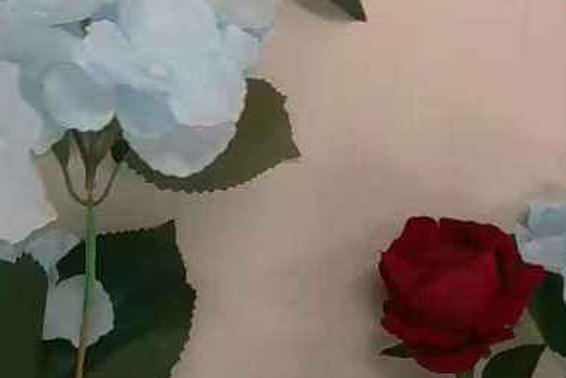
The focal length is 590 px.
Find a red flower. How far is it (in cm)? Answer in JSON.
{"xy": [448, 294], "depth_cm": 28.6}
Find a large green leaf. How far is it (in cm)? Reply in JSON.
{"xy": [148, 291], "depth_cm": 27.9}
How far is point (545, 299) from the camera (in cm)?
33.3
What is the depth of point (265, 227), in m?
0.329
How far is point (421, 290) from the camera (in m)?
0.287
